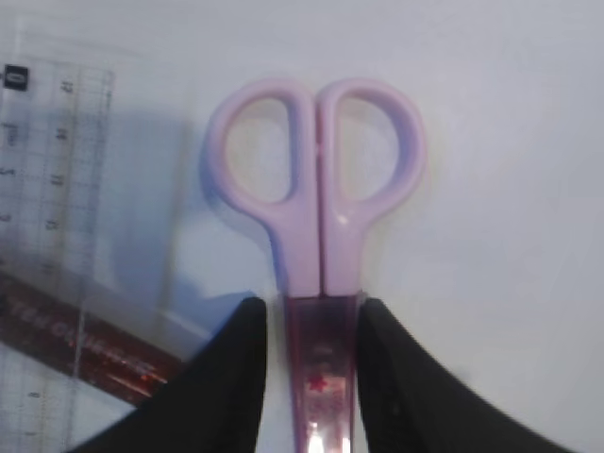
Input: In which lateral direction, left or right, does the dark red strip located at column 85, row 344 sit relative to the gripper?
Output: Left
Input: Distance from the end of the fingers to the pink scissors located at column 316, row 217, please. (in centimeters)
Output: Approximately 3.6 cm
